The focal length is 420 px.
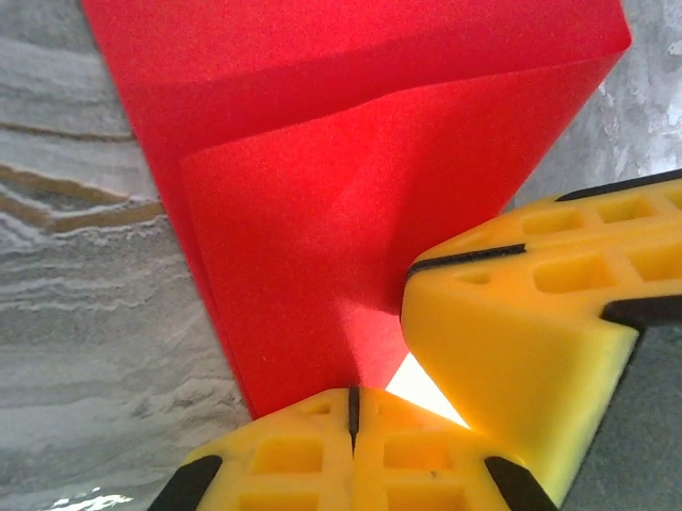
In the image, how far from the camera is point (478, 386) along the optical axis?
6.8 cm

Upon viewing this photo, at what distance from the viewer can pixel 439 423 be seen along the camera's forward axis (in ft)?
0.239

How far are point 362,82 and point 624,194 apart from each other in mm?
55

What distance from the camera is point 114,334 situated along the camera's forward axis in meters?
0.061

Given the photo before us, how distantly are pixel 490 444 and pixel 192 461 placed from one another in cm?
4.6

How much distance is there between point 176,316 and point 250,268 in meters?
0.014

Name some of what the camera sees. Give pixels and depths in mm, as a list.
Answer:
- red paper (352, 181): 71 mm

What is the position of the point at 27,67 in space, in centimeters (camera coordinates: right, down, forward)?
(-3.5, -2.1, 4.6)

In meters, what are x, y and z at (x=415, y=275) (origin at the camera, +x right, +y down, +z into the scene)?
(0.013, 0.004, 0.079)

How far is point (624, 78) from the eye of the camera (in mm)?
112

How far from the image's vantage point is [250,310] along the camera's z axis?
7.0cm

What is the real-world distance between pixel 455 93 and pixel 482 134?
0.037ft

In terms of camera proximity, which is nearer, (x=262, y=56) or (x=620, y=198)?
(x=262, y=56)

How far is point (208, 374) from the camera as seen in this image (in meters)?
0.072

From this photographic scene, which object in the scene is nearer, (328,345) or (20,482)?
(20,482)

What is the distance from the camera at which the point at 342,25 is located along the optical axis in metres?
0.062

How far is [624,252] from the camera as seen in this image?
0.062 m
